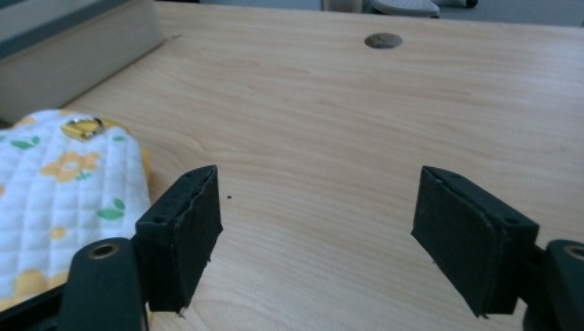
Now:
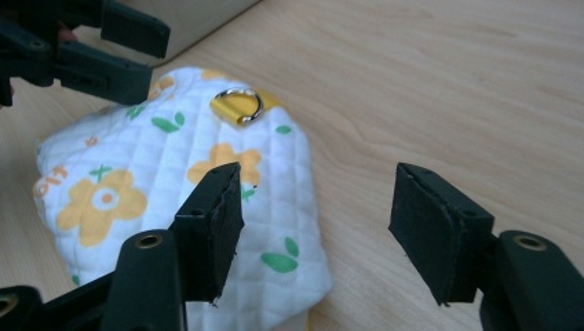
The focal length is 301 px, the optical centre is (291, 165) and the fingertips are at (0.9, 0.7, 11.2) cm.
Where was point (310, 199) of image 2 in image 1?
[140, 179]
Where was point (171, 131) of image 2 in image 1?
[28, 148]
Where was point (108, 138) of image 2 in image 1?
out of view
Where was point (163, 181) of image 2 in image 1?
[19, 177]
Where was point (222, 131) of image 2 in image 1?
[71, 145]
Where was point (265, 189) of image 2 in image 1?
[100, 173]
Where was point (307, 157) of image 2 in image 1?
[138, 154]
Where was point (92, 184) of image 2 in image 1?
out of view
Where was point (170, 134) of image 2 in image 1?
[27, 150]
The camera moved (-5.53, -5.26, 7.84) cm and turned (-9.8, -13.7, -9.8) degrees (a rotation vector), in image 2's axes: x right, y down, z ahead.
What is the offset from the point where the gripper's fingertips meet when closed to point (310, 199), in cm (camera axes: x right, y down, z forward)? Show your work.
Match in image 1: (140, 179)
Lens distortion: small
With the camera's turn undone = (140, 179) rotated by (9.8, 13.7, 9.8) degrees = (224, 110)
Parallax in y = 110 − 199 = -89 px
Pixels from centre = 110 − 165 = -55 px
Depth = (focal length × move down − pixels from centre × move ahead) / parallax = (301 × (-5.26) − (-55) × 7.84) / (-89) = (-1583.26 − (-431.2)) / (-89) = -1152.06 / (-89) = 12.9 cm
Right of the camera = (x − centre x) × depth / focal length = (310 − 291) × 12.9 / 301 = 0.8 cm
Down from the camera = (y − centre y) × depth / focal length = (199 − 165) × 12.9 / 301 = 1.5 cm
From the fingertips = (right, down, depth) − fingertips = (0.8, 1.5, 12.9) − (0.9, 0.7, 11.2) = (-0.1, 0.8, 1.7) cm
If I closed now, would that point be between the fingertips? maybe
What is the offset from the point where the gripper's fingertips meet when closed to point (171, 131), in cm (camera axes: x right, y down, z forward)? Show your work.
Match in image 1: (28, 148)
Lens distortion: small
With the camera's turn undone = (28, 148) rotated by (9.8, 13.7, 9.8) degrees = (138, 68)
Parallax in y = 68 − 131 = -63 px
Pixels from centre = 68 − 165 = -97 px
Depth = (focal length × move down − pixels from centre × move ahead) / parallax = (301 × (-5.26) − (-97) × 7.84) / (-63) = (-1583.26 − (-760.48)) / (-63) = -822.78 / (-63) = 13.1 cm
Right of the camera = (x − centre x) × depth / focal length = (171 − 291) × 13.1 / 301 = -5.2 cm
Down from the camera = (y − centre y) × depth / focal length = (131 − 165) × 13.1 / 301 = -1.5 cm
From the fingertips = (right, down, depth) − fingertips = (-5.2, -1.5, 13.1) − (0.9, 0.7, 11.2) = (-6.1, -2.2, 1.9) cm
If I closed now, would that point be between the fingertips? no
